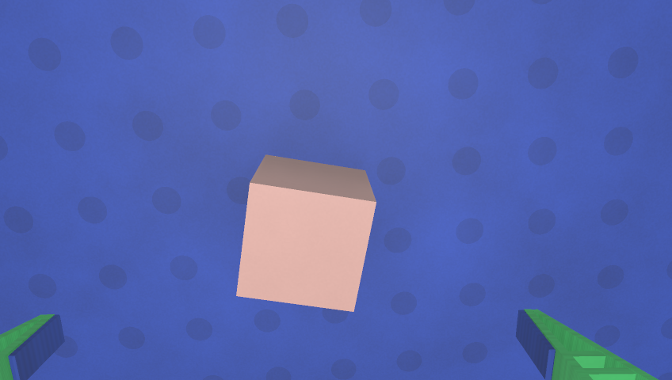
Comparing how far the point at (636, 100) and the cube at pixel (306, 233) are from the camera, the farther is the point at (636, 100).
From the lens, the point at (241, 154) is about 17.3 cm away.
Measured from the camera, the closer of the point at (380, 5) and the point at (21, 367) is the point at (21, 367).
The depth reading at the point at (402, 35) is 16.1 cm.
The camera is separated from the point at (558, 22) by 16.2 cm.
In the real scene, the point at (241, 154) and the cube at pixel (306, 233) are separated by 5.0 cm, point to point.
